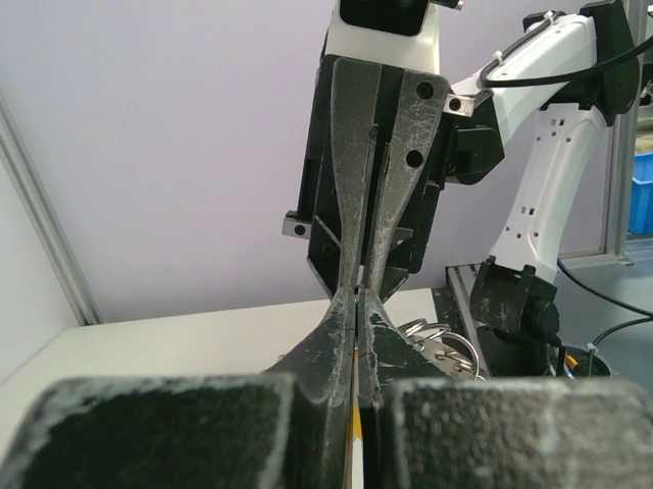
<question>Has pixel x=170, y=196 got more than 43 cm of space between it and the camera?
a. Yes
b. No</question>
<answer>a</answer>
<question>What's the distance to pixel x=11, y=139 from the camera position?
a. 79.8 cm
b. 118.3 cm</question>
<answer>a</answer>
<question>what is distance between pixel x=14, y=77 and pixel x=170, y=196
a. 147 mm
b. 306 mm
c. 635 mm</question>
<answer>b</answer>
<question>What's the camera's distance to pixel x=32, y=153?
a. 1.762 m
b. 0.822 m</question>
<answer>b</answer>
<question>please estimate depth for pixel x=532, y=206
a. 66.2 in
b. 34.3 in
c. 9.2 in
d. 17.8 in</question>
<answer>d</answer>
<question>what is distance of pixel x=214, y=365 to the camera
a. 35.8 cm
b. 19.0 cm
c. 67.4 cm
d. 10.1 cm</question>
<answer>c</answer>
